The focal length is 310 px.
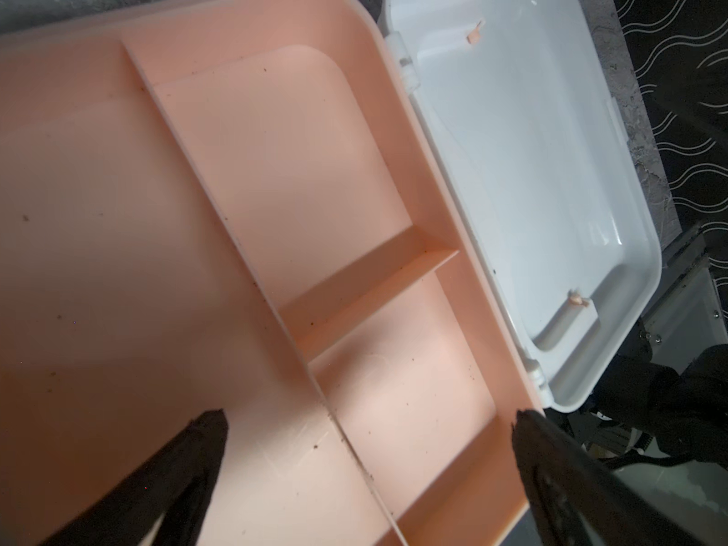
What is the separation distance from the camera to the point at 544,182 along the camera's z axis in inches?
8.63

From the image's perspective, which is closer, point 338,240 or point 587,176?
point 338,240

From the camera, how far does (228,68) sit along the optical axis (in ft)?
0.40

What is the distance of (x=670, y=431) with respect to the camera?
262 mm

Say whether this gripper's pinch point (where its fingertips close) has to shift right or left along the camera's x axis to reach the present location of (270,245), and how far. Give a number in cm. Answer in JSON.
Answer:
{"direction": "left", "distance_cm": 4.3}

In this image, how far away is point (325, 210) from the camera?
13.8 centimetres

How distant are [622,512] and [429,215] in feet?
0.36

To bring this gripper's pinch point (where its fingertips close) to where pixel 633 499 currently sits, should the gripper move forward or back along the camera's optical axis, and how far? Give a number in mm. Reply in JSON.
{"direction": "back", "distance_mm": 36}

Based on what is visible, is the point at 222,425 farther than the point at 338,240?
No

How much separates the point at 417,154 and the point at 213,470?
12.7cm

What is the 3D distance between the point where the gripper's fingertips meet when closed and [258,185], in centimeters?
9.8

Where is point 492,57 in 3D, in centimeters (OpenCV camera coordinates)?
(8.7, -13.7, 19.7)

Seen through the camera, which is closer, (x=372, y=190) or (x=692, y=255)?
(x=372, y=190)

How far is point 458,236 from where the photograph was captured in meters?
0.14

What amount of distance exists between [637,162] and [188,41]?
495 mm

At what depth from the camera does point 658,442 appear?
0.898ft

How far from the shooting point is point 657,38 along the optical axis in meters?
0.38

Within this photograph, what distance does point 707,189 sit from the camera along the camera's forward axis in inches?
16.18

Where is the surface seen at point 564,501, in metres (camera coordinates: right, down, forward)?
(0.052, 0.055, 0.081)

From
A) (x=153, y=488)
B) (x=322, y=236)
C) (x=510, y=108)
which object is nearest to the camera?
(x=153, y=488)

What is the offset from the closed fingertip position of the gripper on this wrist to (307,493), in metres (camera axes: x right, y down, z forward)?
(-0.032, 0.060, 0.066)

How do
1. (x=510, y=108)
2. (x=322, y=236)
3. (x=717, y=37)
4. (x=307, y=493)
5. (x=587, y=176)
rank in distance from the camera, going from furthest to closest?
(x=717, y=37)
(x=587, y=176)
(x=510, y=108)
(x=307, y=493)
(x=322, y=236)

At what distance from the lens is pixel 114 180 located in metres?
0.11

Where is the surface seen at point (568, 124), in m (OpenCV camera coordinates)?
(0.187, -0.128, 0.269)

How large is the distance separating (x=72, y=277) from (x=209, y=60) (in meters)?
0.09

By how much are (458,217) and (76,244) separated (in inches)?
5.74

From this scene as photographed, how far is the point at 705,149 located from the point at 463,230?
513 mm
